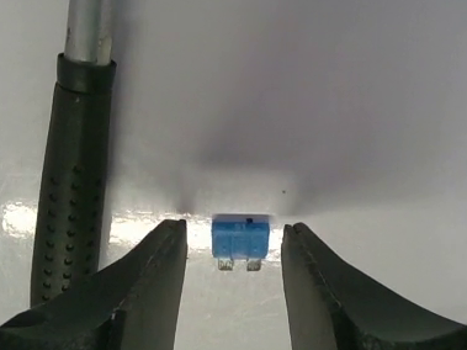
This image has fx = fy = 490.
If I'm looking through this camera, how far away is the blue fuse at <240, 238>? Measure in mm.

159 mm

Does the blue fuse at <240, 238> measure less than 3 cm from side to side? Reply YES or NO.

YES

